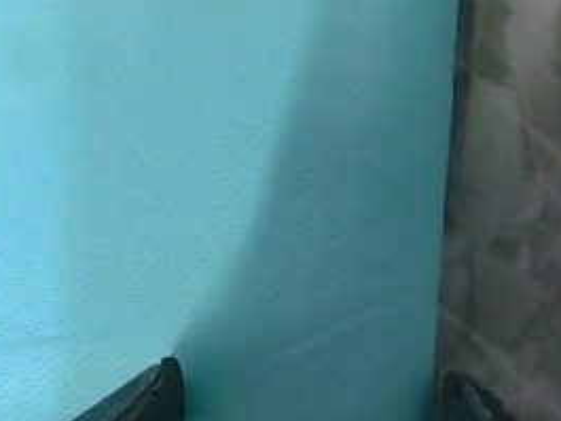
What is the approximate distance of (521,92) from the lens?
14.5cm

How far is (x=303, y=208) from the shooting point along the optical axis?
0.152m

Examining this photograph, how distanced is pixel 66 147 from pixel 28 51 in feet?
0.062

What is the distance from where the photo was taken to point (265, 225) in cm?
15.4

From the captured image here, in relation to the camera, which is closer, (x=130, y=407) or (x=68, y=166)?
(x=130, y=407)

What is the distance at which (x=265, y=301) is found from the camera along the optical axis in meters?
0.156

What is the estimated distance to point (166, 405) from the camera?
0.136 meters

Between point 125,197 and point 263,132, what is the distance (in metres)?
0.030

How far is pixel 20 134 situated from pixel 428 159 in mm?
78

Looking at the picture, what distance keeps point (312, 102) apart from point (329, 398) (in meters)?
0.055

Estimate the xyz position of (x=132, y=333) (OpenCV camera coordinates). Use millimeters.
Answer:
(-29, 24, 163)

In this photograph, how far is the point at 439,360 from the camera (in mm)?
153

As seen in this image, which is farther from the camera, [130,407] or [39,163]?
[39,163]

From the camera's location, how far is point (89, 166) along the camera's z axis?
0.531 feet

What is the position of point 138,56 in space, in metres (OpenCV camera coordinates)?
(-0.026, -0.028, 0.157)

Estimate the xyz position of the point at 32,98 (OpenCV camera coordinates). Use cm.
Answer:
(-4.7, -2.1, 16.3)

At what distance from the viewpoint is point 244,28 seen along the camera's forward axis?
15.2 cm

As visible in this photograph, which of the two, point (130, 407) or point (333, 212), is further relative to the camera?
point (333, 212)

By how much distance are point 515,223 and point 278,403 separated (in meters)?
0.056

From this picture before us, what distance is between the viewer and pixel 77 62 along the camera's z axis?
16.0cm
